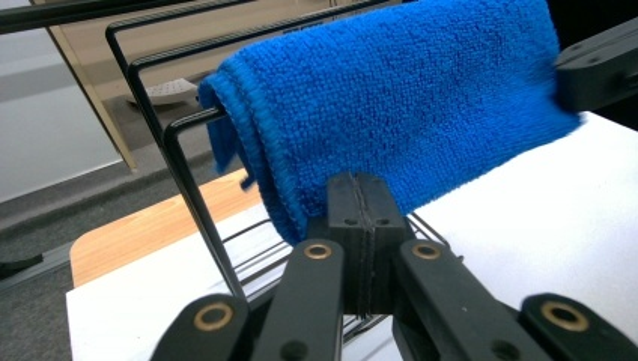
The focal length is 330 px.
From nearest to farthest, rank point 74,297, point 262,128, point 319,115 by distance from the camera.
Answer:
point 262,128 < point 319,115 < point 74,297

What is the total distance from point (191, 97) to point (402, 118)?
1775 millimetres

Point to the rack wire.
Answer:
(193, 187)

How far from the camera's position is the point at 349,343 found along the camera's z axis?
29.9cm

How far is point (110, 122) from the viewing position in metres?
1.224

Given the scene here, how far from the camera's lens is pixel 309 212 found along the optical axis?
0.332ft

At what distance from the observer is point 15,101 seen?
3.306ft

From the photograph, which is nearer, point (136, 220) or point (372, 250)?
point (372, 250)

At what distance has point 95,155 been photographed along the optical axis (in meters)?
1.242

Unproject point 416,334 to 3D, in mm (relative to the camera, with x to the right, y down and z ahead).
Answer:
(21, 34, 71)

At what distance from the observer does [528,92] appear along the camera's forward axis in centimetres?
14.5

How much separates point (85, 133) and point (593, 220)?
1.439 meters

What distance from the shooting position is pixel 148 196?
1.279 meters

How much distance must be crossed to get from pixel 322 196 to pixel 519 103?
104mm

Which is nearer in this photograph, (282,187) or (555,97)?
(282,187)

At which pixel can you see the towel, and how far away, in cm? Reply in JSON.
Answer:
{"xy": [407, 98], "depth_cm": 12.5}

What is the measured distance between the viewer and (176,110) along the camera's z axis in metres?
1.702

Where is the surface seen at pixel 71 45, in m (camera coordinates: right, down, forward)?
(-0.797, -0.433, 1.040)

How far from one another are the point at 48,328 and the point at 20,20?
0.827 meters
